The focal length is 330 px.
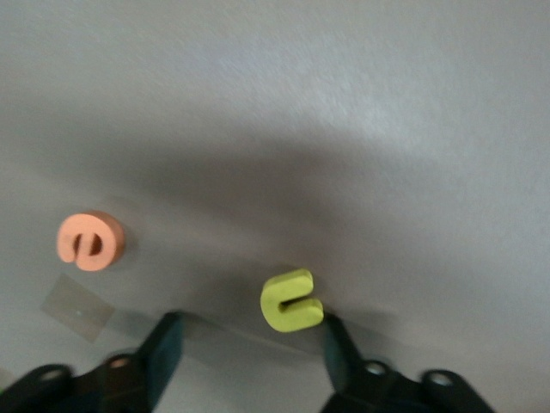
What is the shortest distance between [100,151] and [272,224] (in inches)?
3.10

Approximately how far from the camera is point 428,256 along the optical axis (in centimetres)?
13.9

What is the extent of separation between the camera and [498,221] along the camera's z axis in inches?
5.30

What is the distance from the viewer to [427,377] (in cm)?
10.3

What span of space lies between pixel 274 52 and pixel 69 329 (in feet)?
0.512

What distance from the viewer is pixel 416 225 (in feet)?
0.449

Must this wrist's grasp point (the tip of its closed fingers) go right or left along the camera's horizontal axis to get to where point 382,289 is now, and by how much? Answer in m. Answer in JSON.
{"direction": "right", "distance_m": 0.056}

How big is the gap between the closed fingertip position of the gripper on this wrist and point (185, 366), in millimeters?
37

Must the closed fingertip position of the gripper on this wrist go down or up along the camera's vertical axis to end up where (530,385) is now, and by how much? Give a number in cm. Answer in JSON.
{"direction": "down", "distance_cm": 2.0}

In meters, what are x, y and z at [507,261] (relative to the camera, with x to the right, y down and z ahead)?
(0.096, 0.023, 0.138)

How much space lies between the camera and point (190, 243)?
0.144 metres

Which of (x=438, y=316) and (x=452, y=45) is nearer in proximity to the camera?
(x=452, y=45)

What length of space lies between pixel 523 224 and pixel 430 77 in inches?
2.79

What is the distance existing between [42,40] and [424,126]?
0.507 ft

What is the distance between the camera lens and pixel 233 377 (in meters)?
0.156

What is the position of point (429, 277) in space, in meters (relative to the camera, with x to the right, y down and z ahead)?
(0.065, 0.030, 0.141)

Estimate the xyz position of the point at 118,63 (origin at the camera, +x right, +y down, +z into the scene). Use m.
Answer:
(-0.063, -0.057, 0.131)

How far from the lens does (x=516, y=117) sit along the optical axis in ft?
0.414

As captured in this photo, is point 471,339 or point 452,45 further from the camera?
point 471,339

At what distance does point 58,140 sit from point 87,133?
1.4 cm

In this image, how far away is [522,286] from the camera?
0.458 feet

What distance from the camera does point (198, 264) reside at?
0.479ft

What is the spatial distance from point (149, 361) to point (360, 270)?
0.090 m

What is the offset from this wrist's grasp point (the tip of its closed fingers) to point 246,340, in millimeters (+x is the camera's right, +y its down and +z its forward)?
(-3, 1, -12)
